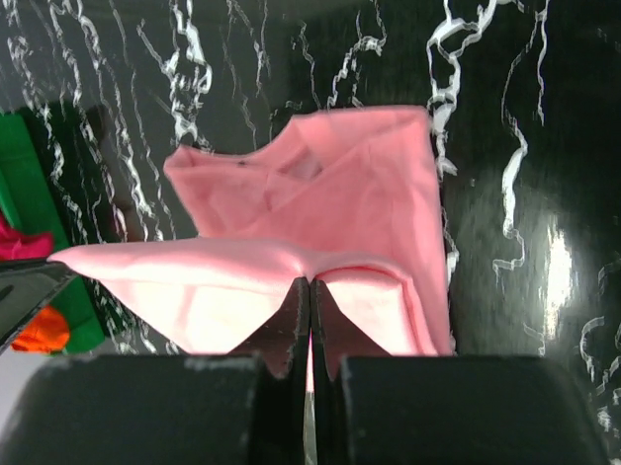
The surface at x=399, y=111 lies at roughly 224 millimetres from the camera.
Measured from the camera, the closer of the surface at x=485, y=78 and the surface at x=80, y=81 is the surface at x=485, y=78.
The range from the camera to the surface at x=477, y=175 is 218 millimetres.
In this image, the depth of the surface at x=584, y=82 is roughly 177 millimetres.
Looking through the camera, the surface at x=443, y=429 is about 30 millimetres away.
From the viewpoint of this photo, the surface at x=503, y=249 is 224 millimetres away.
